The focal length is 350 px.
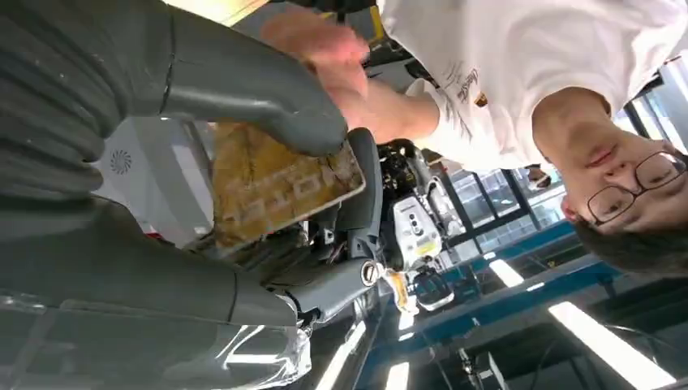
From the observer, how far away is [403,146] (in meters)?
2.162

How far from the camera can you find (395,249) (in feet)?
6.482

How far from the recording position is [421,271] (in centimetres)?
206.6

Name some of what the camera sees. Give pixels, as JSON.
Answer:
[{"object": "gold card", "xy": [277, 187]}]
